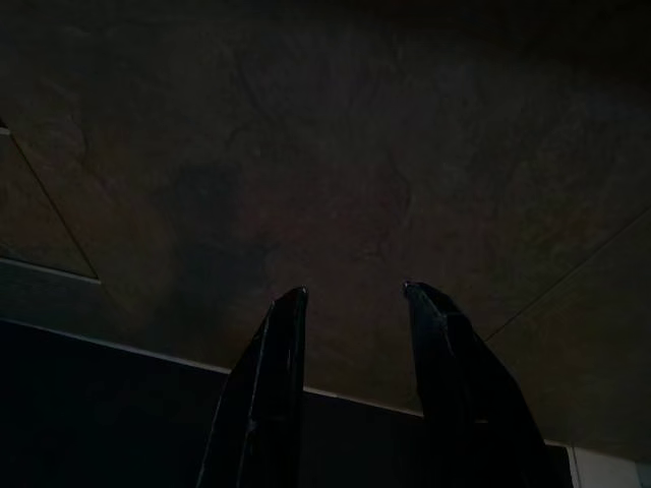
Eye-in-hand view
**From where this photo was taken, how far away is pixel column 298, row 225? Round it.**
14 inches.

**Pixel column 555, row 47 — depth? Round it.**
9 inches.

**Guess how far pixel column 160, row 230 is from the lens. Round it.**
16 inches.

**What depth does the camera see pixel column 30, row 224 at? Round it.**
18 inches.

**Is it more than 20 inches from the camera to pixel column 136, row 26? Return a boolean.**
False

